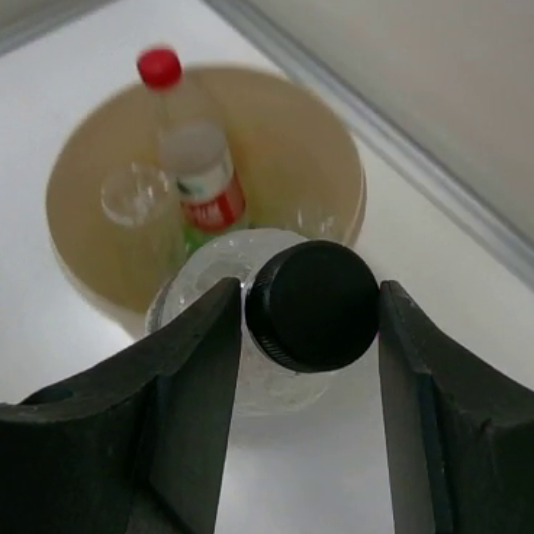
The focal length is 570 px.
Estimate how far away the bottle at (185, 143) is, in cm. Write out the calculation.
True span ≈ 6.1 cm
Edges: (159, 153), (224, 131)
Span in the image = sqrt((224 - 159)^2 + (153 - 131)^2) = 69 px
Depth = focal length * true span / span in the image = 570 * 6.1 / 69 = 50.4 cm
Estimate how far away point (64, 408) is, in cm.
6.6
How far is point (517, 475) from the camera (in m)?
0.043
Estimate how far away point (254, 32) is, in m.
0.854
